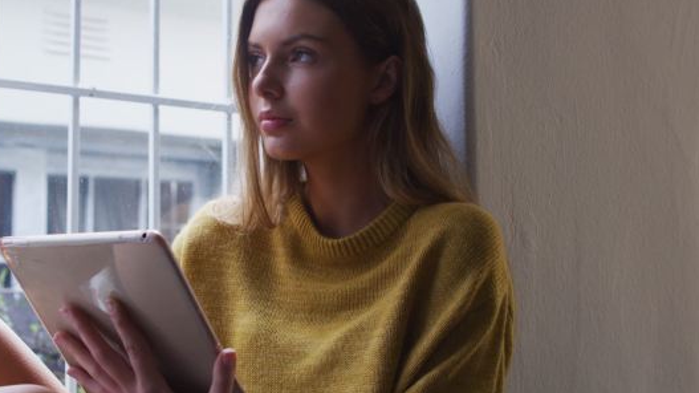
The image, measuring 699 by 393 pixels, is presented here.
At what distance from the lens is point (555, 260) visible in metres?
1.44

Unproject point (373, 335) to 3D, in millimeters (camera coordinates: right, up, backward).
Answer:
(27, -157, -1135)

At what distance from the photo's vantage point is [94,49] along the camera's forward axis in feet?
4.79

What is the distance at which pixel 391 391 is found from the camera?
1115mm

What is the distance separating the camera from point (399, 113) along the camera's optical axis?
1294 mm

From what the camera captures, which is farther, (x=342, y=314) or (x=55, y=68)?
(x=55, y=68)

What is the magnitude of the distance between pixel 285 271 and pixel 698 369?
28.6 inches

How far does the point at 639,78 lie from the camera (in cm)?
156

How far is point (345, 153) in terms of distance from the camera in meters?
1.30

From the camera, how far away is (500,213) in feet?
4.57

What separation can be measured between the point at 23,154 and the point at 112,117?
152mm

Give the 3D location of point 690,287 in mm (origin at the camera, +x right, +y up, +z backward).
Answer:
(535, -143, -1593)

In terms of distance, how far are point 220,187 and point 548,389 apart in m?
0.59

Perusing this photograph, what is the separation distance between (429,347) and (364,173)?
29cm

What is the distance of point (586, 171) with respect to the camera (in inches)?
58.8

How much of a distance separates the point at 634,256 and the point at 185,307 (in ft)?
2.79

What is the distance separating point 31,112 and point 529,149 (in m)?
0.71

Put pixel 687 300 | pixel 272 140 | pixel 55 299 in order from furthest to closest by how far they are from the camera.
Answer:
pixel 687 300 → pixel 272 140 → pixel 55 299

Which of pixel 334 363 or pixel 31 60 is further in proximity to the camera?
pixel 31 60

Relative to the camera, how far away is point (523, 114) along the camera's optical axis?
143 cm

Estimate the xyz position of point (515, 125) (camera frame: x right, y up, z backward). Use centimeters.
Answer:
(23, 10, -141)

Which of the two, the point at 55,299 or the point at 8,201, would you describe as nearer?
the point at 55,299

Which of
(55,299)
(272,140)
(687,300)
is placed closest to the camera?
(55,299)
